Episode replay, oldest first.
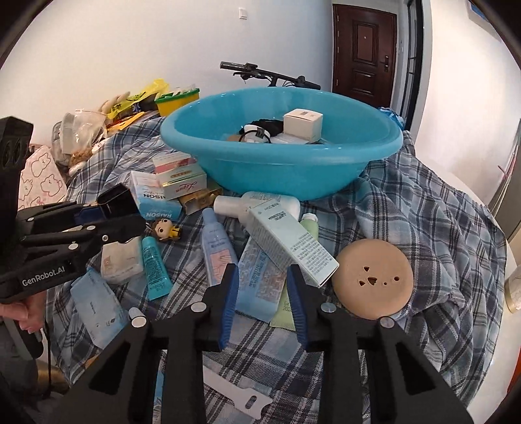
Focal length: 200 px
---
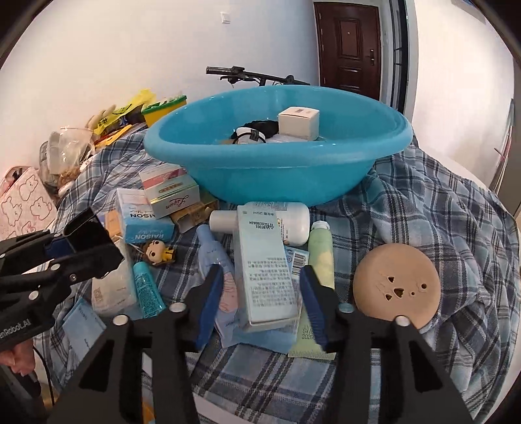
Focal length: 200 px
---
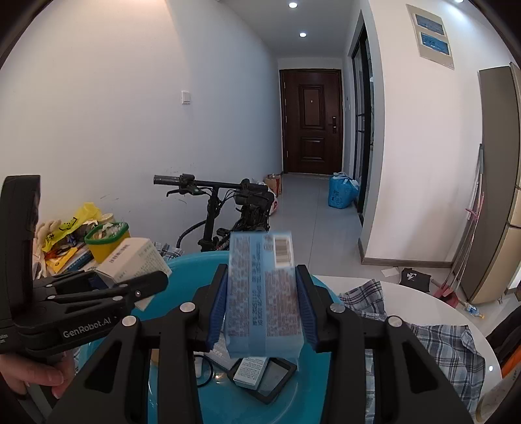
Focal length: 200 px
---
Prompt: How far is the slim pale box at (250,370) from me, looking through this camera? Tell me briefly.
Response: Roughly 7.4 inches.

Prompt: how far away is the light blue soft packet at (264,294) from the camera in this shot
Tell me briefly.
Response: 4.1 inches.

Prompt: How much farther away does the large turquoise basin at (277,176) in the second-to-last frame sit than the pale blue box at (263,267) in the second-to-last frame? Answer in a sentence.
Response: The large turquoise basin at (277,176) in the second-to-last frame is 1.4 inches farther back.

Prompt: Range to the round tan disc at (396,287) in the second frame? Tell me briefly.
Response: 4.7 inches from the camera.

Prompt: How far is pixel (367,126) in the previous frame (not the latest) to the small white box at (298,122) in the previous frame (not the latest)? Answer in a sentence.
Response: It comes to 4.3 inches.

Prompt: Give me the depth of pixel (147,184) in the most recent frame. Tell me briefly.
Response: 36.4 inches, roughly.

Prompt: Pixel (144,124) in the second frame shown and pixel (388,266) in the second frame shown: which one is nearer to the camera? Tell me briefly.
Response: Pixel (388,266) in the second frame shown.

